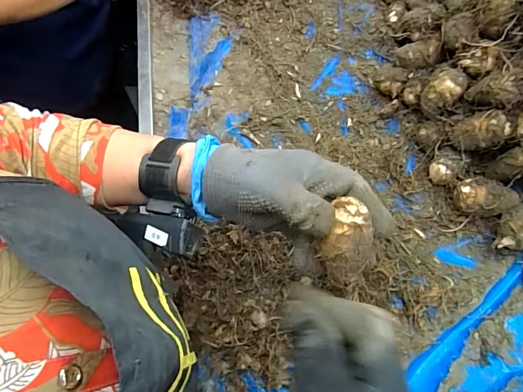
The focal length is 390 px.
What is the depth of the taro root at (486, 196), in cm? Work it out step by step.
Opposite edges: (453, 194), (520, 199)
Real size ≈ 7.8 cm
Apparent size = √((520 − 453)² + (199 − 194)²) = 67 px
Depth = focal length × real size ÷ apparent size = 390 × 7.8 ÷ 67 = 45.4 cm
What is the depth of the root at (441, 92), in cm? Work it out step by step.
Opposite edges: (421, 109), (463, 72)
Real size ≈ 6.6 cm
Apparent size = √((463 − 421)² + (109 − 72)²) = 56 px
Depth = focal length × real size ÷ apparent size = 390 × 6.6 ÷ 56 = 46.0 cm
